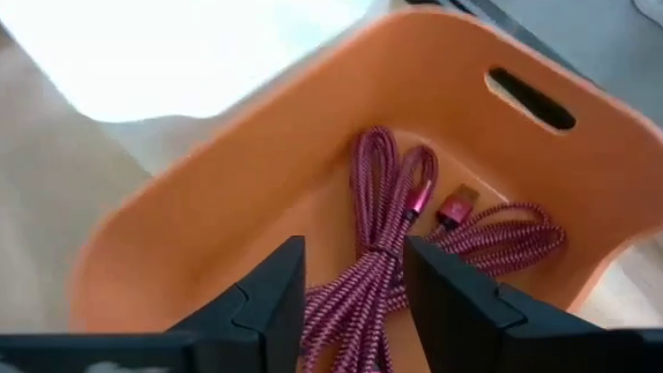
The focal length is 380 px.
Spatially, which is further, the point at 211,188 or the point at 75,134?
the point at 75,134

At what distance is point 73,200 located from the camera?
0.711 ft

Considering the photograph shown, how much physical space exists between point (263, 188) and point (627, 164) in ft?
0.521

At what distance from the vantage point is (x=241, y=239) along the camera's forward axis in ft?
0.633

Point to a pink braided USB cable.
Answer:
(418, 196)

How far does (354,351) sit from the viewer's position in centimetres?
14.0

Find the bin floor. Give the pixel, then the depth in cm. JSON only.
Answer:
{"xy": [449, 180], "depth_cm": 22.2}

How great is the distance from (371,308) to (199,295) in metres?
0.087

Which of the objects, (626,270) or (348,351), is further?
(626,270)

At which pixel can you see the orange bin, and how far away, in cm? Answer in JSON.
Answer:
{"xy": [305, 113], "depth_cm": 17.2}

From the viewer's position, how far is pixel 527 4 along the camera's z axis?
1.634m

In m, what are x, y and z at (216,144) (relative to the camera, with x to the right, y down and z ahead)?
(-0.044, -0.016, 0.143)

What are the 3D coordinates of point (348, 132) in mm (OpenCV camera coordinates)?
(9, -30, 209)

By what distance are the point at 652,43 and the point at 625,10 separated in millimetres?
203

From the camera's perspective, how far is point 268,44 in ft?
0.897

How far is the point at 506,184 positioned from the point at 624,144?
63mm

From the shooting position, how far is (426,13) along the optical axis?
0.591 ft

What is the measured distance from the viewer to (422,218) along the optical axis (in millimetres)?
211

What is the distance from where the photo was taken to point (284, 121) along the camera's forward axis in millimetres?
164

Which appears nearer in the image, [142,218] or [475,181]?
[142,218]
